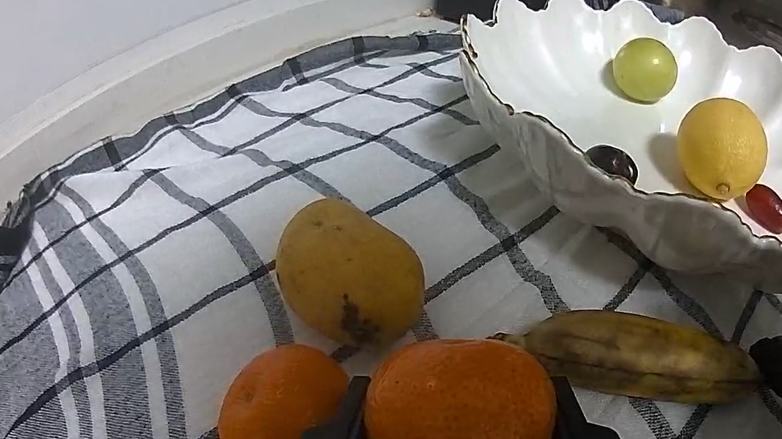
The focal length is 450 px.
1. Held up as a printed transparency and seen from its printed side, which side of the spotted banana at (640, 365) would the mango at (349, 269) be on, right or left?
left
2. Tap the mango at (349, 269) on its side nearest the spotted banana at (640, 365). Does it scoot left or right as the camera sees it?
left
